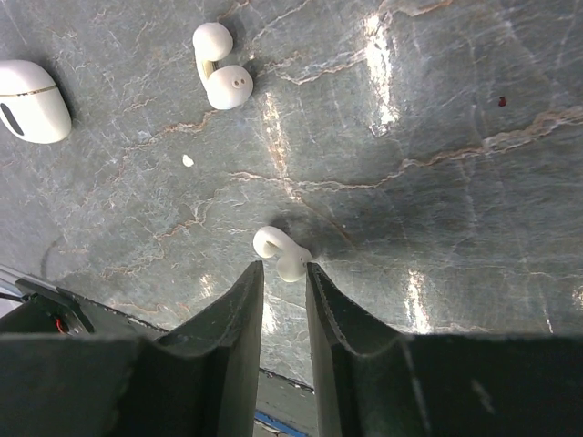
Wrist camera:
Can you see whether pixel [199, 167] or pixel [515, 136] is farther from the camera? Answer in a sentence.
That would be pixel [199, 167].
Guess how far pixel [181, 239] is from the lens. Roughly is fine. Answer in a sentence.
Pixel [181, 239] sits about 21 cm away.
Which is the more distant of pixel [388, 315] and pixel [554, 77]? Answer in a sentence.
Pixel [388, 315] is more distant.
